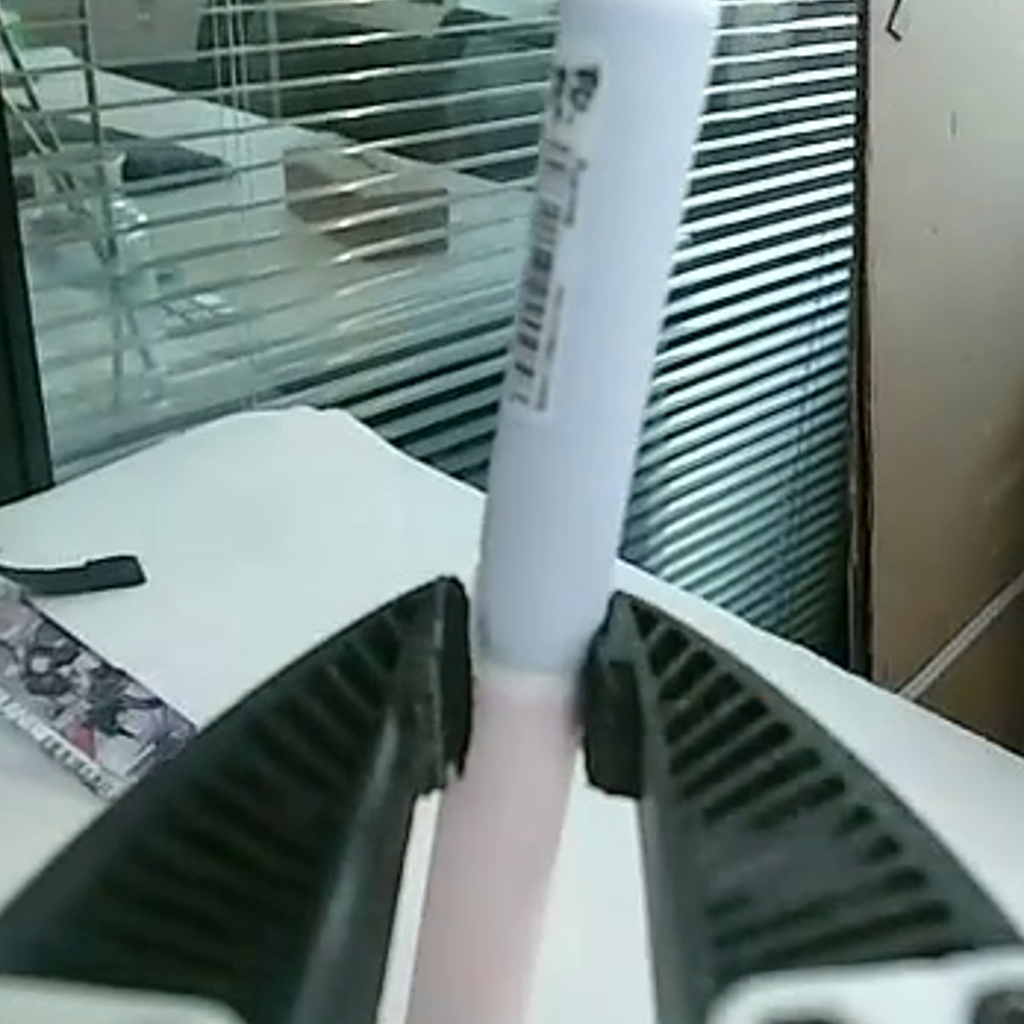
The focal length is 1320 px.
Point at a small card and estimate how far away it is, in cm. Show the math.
Location: (80, 707)
Edge pixels: (24, 730), (87, 645)
Apparent size = sqrt((87 - 24)**2 + (730 - 645)**2) = 106 px
Real size ~ 4.4 cm
Depth = focal length * real size / apparent size = 1320 * 4.4 / 106 = 54.8 cm
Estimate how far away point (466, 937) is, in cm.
14.4
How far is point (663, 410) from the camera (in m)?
1.089
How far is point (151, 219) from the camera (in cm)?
74.3
